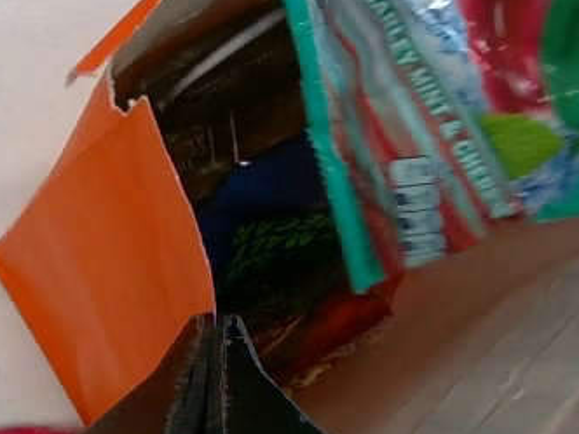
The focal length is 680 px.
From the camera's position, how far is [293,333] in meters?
0.26

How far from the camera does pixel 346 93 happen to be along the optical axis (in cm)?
18.1

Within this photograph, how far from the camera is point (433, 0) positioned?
16.9 cm

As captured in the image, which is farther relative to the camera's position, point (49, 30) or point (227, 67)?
point (49, 30)

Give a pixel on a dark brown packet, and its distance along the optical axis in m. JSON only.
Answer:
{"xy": [229, 107], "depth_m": 0.225}

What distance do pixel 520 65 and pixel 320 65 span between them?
0.05 m

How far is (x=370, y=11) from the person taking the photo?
172 mm

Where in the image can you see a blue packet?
(253, 196)

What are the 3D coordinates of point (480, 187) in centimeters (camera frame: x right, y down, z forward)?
(5.1, -0.8, 18.4)

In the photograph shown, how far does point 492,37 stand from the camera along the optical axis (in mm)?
171

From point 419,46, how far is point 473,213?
48mm

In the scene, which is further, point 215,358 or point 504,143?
point 504,143

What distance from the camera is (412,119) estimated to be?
0.588ft

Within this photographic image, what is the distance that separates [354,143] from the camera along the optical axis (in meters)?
0.18

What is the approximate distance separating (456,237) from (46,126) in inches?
11.15

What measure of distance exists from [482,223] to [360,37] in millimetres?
60

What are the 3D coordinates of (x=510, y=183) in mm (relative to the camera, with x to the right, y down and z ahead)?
(58, -9, 180)

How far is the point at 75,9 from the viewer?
41.2cm

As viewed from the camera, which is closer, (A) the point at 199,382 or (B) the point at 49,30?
(A) the point at 199,382
